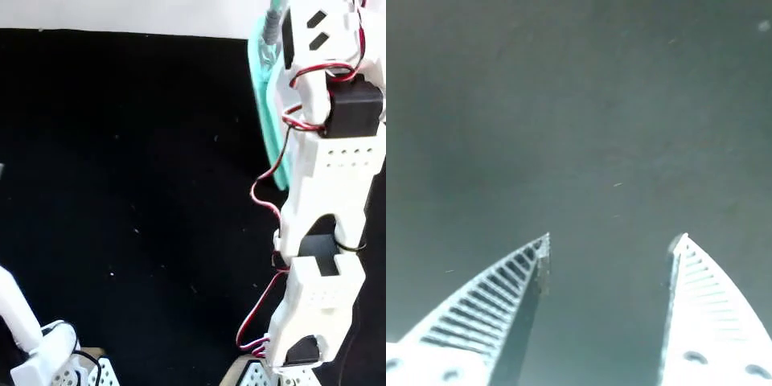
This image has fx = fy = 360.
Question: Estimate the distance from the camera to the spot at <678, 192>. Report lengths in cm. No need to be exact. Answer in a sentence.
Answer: Its depth is about 32 centimetres.

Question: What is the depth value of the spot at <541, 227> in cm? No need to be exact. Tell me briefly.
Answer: Estimated at 36 centimetres.

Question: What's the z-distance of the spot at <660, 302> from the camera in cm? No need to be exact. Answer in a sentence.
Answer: The depth is 32 centimetres.

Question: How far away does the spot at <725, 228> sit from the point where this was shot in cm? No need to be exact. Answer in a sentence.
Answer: I'd estimate 30 centimetres.

